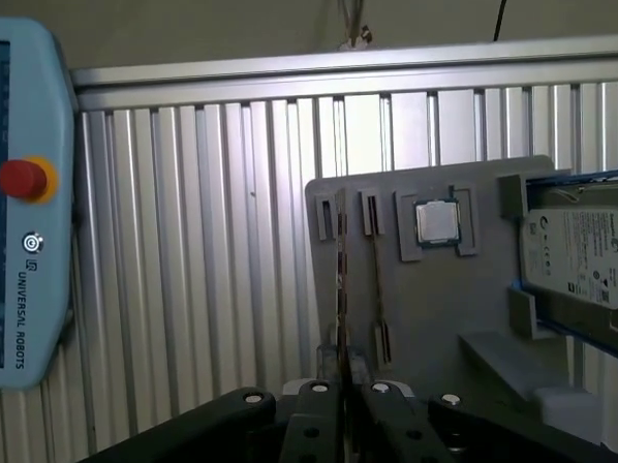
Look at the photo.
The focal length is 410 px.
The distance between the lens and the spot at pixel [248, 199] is 35.0 centimeters.
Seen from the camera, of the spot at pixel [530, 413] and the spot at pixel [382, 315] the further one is the spot at pixel [382, 315].
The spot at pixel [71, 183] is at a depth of 32.3 centimeters.
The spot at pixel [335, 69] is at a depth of 34.0 centimeters.
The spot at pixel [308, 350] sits 35.3 centimeters from the camera.
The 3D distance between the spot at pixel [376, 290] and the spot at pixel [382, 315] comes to 2.1 centimeters.
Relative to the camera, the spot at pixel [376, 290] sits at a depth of 34.1 centimeters.
